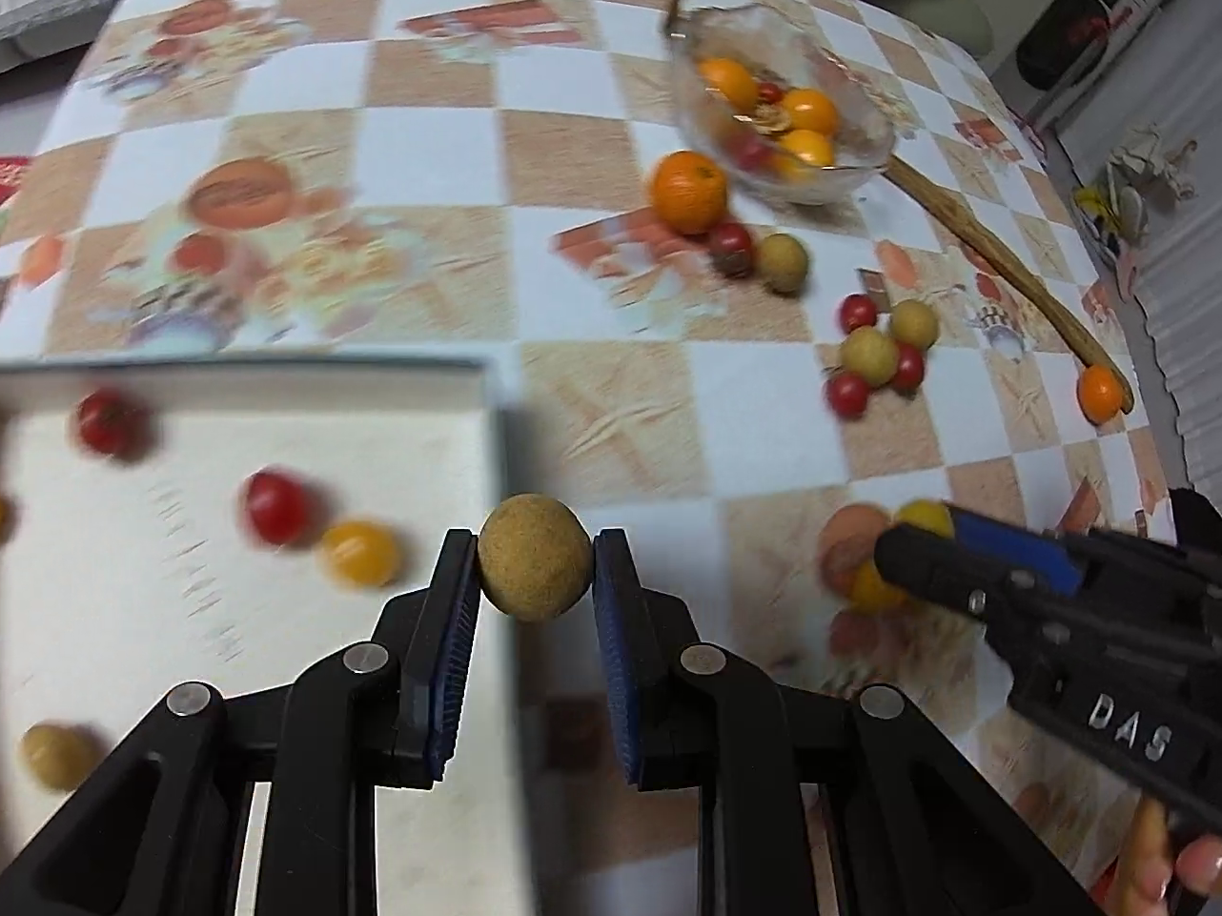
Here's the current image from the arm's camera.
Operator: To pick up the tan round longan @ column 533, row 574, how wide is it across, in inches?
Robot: 0.9 in.
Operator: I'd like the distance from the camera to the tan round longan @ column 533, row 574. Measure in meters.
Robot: 0.107 m.
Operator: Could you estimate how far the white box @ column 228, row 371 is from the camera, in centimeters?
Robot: 16.2 cm.
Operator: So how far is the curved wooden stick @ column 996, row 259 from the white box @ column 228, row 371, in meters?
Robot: 0.420 m.
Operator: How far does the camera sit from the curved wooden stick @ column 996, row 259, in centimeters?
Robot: 28.8 cm.
